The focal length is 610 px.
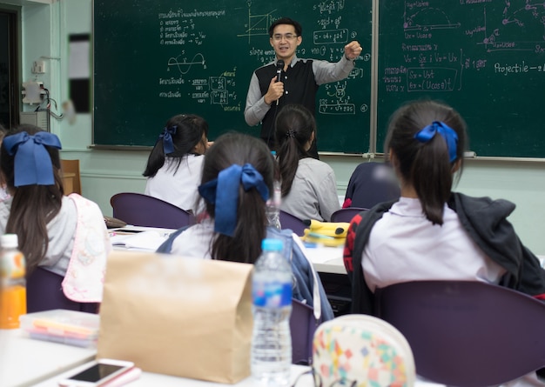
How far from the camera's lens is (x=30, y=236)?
1.71 metres

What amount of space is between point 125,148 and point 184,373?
4.82m

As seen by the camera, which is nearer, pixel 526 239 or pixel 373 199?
pixel 373 199

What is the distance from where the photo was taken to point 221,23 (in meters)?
5.17

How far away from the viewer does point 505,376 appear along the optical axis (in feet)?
4.35

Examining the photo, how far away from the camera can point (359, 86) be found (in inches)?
184

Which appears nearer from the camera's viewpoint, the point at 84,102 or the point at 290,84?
the point at 84,102

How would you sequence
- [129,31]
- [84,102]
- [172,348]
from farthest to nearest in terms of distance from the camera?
[129,31] → [172,348] → [84,102]

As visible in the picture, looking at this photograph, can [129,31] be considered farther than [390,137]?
Yes

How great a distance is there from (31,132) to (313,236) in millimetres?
1115

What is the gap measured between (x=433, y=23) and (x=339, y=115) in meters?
0.95

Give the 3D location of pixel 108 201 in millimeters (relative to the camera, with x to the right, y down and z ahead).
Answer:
(-1562, 75, 5832)

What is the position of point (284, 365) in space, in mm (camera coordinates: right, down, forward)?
(20, 287, 1021)

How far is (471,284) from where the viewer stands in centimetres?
128

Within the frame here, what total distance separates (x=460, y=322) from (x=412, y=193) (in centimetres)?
37

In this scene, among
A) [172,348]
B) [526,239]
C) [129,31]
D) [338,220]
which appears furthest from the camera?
[129,31]

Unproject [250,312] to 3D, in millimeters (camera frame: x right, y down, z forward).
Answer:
(-36, 193, 991)

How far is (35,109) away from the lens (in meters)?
1.28

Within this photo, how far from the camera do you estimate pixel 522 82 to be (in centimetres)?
413

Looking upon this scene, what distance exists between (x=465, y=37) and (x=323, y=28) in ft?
3.54

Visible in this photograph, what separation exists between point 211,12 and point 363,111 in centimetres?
160

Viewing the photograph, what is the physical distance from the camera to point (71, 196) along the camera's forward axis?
1879 millimetres

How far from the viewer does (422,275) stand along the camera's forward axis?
1.49m
